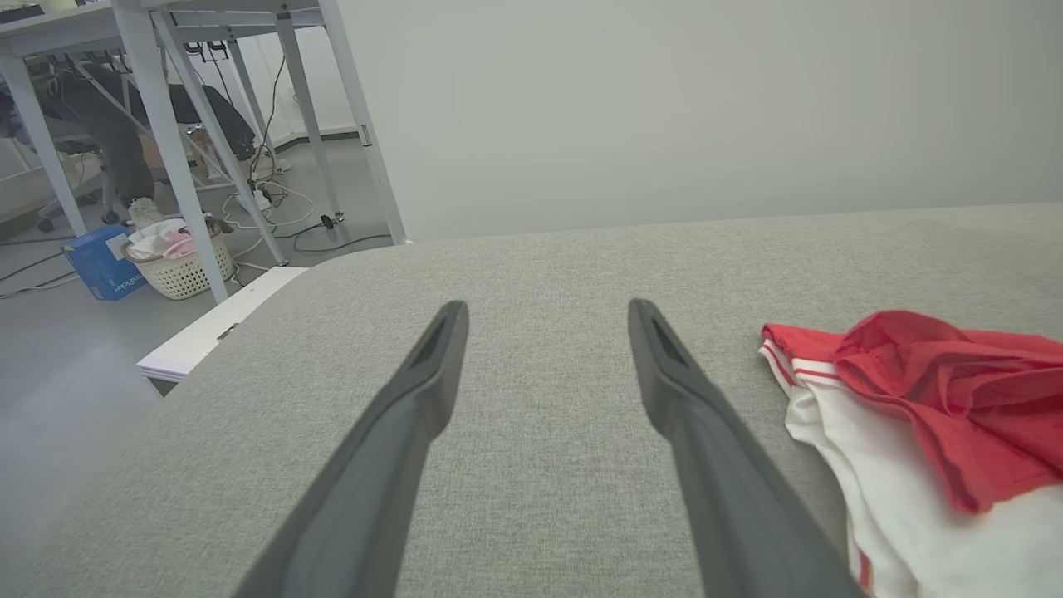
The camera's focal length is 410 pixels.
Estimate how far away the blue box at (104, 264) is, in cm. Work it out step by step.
Real size ≈ 23.5 cm
Endpoints: (91, 232), (119, 299)
Size in the image = sqrt((119 - 91)^2 + (299 - 232)^2) = 73 px
Distance = focal length * real size / size in the image = 410 * 23.5 / 73 = 132.0 cm
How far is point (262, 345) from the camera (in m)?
0.353
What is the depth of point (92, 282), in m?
1.271
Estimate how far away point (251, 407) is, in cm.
28.6
